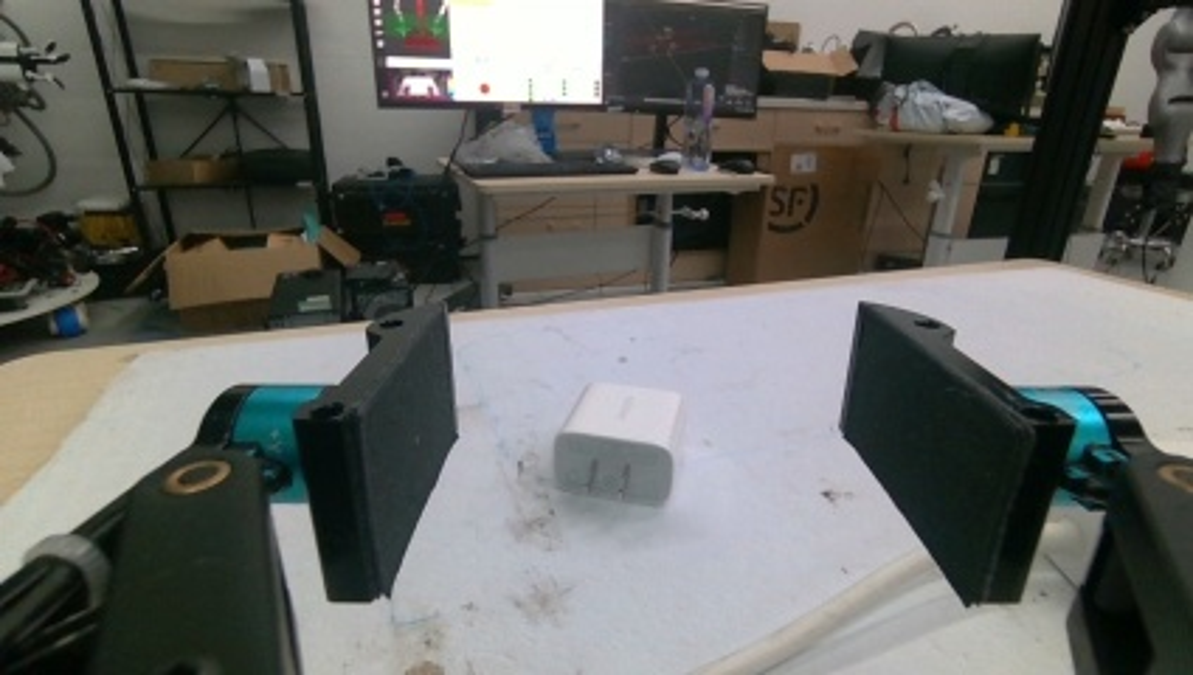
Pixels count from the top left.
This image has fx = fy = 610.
The white UGREEN charger measures 45 mm across.
